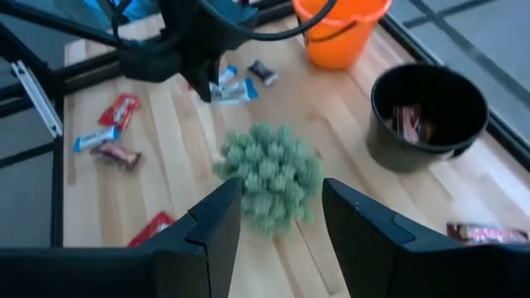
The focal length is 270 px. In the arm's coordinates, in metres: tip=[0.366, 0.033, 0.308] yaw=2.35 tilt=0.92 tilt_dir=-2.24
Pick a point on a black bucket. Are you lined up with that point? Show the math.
Black bucket: pixel (427, 85)
Where the gripper would land if lowered vertically: (306, 276)
Gap right in the picture ~ 0.206 m
Gap up in the picture ~ 0.255 m
Picture right, in the arm's axes = (cos(yaw), sin(yaw)) = (cos(2.35), sin(2.35)) = (-0.703, 0.711)
Picture up, in the arm's axes = (-sin(yaw), cos(yaw)) = (-0.711, -0.703)
Move = gap right * picture right + gap up * picture up = 0.206 * (-0.703, 0.711) + 0.255 * (-0.711, -0.703) = (-0.326, -0.033) m
Target = tip + move = (0.366, 0.033) + (-0.326, -0.033) = (0.040, 0.000) m
Distance to move = sqrt((-0.326)**2 + (-0.033)**2) = 0.328 m
Lined up (within 0.02 m)? 0.328 >= 0.02, so no
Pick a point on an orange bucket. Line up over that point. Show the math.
Orange bucket: pixel (337, 36)
Where the gripper would land if lowered vertically: (306, 276)
Gap right in the picture ~ 0.081 m
Gap up in the picture ~ 0.353 m
Picture right, in the arm's axes = (cos(yaw), sin(yaw)) = (cos(2.35), sin(2.35)) = (-0.703, 0.711)
Picture up, in the arm's axes = (-sin(yaw), cos(yaw)) = (-0.711, -0.703)
Move = gap right * picture right + gap up * picture up = 0.081 * (-0.703, 0.711) + 0.353 * (-0.711, -0.703) = (-0.308, -0.191) m
Target = tip + move = (0.366, 0.033) + (-0.308, -0.191) = (0.058, -0.158) m
Distance to move = sqrt((-0.308)**2 + (-0.191)**2) = 0.362 m
Lined up before the move (within 0.02 m)? 0.362 >= 0.02, so no
